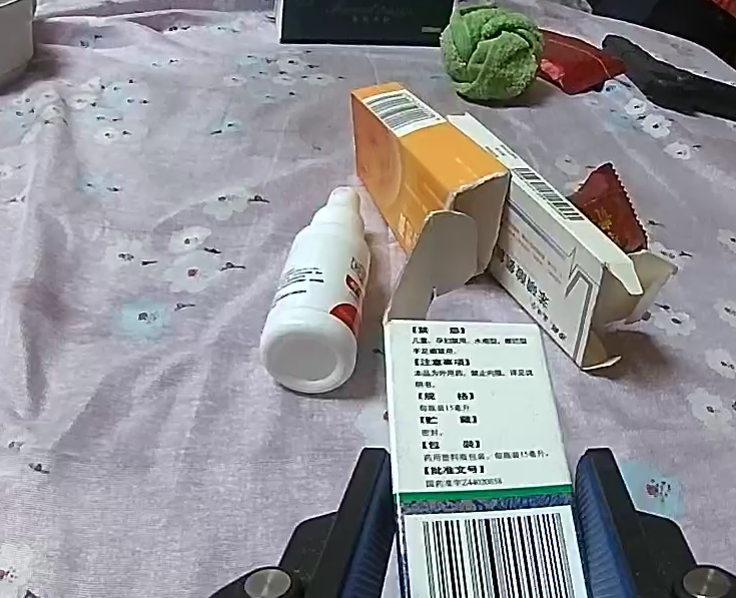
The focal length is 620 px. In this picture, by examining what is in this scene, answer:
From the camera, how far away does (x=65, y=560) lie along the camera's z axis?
0.141 meters

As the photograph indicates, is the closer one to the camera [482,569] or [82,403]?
[482,569]

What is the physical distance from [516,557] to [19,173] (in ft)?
1.000

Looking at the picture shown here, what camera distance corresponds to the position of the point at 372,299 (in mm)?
235

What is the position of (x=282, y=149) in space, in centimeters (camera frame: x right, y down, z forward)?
(-4.7, -7.9, 32.4)

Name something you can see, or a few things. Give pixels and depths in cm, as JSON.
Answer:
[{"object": "white bottle", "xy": [322, 292], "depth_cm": 19.0}, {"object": "orange box", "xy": [418, 162], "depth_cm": 23.0}, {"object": "tissue box", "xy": [360, 7], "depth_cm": 46.8}, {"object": "green cloth ball", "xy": [493, 50], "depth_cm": 38.5}, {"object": "white open box", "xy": [571, 260], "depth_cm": 19.4}, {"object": "white medicine box", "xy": [481, 442], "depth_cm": 11.4}]

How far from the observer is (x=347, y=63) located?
0.448 metres

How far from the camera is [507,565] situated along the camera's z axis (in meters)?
0.098

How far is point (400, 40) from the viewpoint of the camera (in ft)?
1.604

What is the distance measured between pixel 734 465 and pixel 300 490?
145mm

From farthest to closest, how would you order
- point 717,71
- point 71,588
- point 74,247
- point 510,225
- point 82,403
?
point 717,71 > point 74,247 > point 510,225 > point 82,403 > point 71,588

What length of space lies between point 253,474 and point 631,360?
14.4 cm

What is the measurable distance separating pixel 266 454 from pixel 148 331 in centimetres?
6.8

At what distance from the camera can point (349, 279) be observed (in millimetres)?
202

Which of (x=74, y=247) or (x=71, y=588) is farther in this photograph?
(x=74, y=247)

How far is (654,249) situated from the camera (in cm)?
28.2

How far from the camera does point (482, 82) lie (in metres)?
0.397

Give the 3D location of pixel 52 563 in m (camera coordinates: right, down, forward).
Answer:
(-0.088, 0.069, 0.140)
